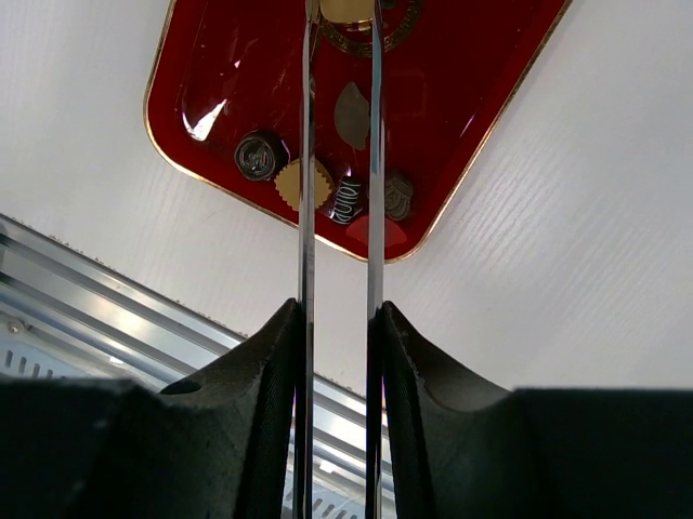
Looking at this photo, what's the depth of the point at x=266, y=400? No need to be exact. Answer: 8 centimetres.
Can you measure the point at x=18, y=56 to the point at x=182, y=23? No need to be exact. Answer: 11 centimetres.
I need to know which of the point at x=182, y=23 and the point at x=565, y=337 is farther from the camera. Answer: The point at x=565, y=337.
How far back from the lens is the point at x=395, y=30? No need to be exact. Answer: 21 centimetres.
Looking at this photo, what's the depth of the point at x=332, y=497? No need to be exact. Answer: 33 centimetres.
